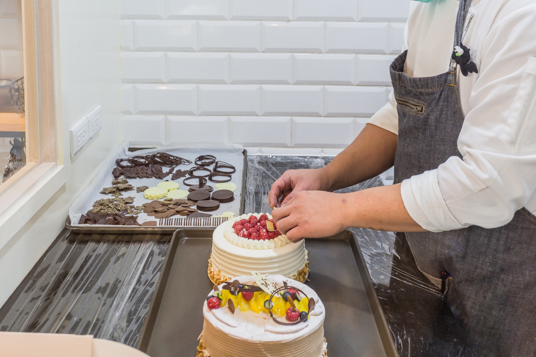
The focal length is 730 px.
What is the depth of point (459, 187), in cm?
105.6
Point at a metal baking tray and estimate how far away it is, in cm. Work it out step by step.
Position in the image: (154, 228)
Edges: (68, 228), (244, 194)
Apparent span = sqrt((244 - 68)^2 + (228 - 194)^2) = 179 px
Real span ≈ 34.5 cm
Depth = focal length * real span / apparent span = 730 * 34.5 / 179 = 140.7 cm
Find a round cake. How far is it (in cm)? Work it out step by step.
Position in the image: (262, 320)
Edges: (203, 321), (324, 317)
Apparent span = sqrt((324 - 203)^2 + (321 - 317)^2) = 121 px
Real span ≈ 17.2 cm
Depth = focal length * real span / apparent span = 730 * 17.2 / 121 = 103.8 cm
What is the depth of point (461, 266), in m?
1.18
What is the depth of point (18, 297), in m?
1.20
